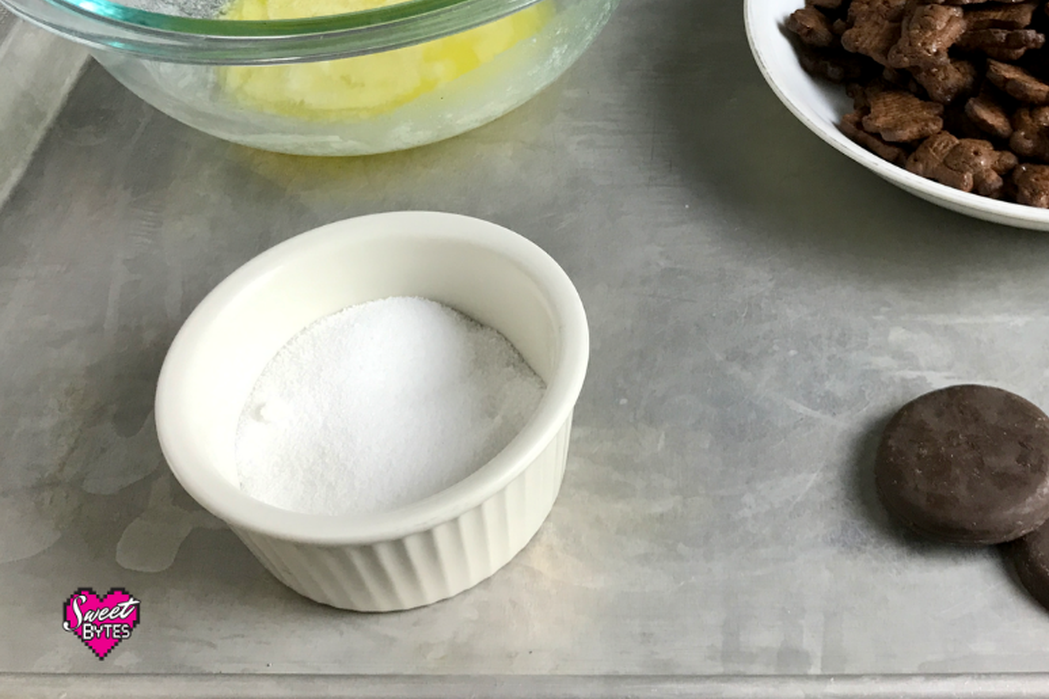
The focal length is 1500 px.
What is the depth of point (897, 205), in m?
0.415
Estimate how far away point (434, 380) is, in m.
0.349
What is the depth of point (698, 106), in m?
0.446
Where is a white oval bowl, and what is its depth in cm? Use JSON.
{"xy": [322, 291], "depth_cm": 35.5}
